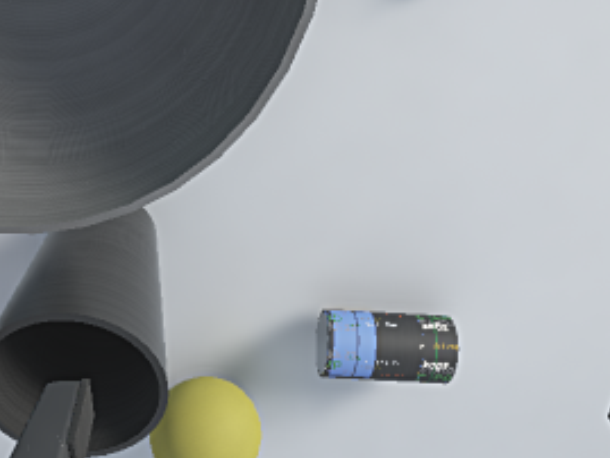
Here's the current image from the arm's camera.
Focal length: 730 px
how far is the battery at x=386, y=345 from pixel x=198, y=221 in real life

10.4 centimeters.

Range to the battery at x=386, y=345?

34.3 centimeters.

Looking at this photo, what's the depth of the ball at x=207, y=434?

33.5 centimeters.

Please give distance of the cup at x=91, y=291 from the ball at x=207, y=434.

12.3 centimeters.

What depth does the camera see the cup at x=91, y=291 at?

24.0 centimeters.

Is pixel x=198, y=221 more in the foreground than pixel x=85, y=184? Write 1 for yes and 0 for no.

0

i need the depth for pixel x=395, y=375

34.9 centimeters.

